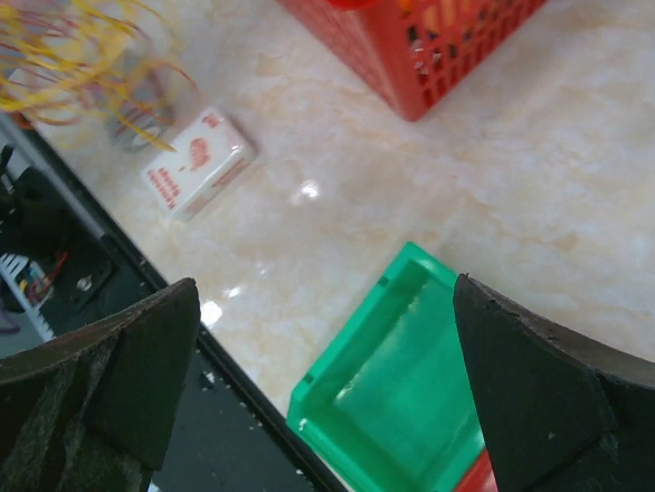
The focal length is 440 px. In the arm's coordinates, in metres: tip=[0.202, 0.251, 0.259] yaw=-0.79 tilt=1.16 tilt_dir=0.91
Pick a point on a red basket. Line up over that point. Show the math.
Red basket: at (411, 21)
Spot straight below the gripper: (409, 325)
Gap right in the image: about 0.028 m
Gap up in the image: about 0.167 m
Image right, in the arm's axes = (cos(yaw), sin(yaw)) = (cos(-0.79), sin(-0.79)) = (0.704, -0.710)
Image up, in the arm's axes = (-sin(yaw), cos(yaw)) = (0.710, 0.704)
Move = gap right * image right + gap up * image up = 0.028 * (0.704, -0.710) + 0.167 * (0.710, 0.704) = (0.138, 0.098) m
New position = tip + move = (0.202, 0.251) + (0.138, 0.098) = (0.340, 0.349) m
Length of the move = sqrt(0.138^2 + 0.098^2) = 0.169 m
Lined up before the move (within 0.02 m)? 0.169 >= 0.02, so no
